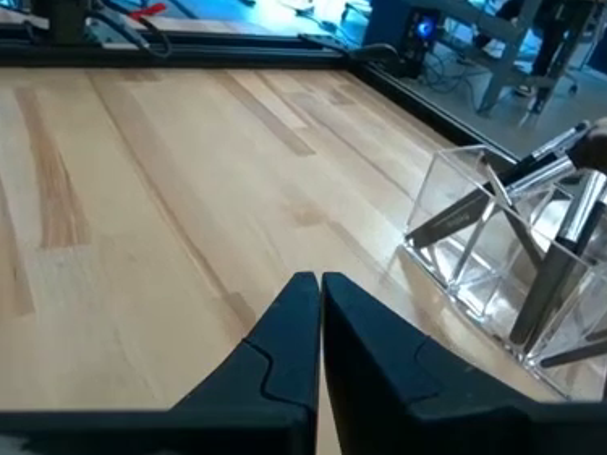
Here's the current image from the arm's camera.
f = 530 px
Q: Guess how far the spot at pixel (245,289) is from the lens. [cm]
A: 32.6
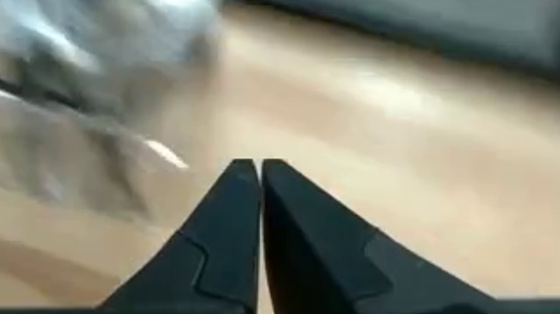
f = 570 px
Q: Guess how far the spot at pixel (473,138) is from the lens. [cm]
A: 35.2
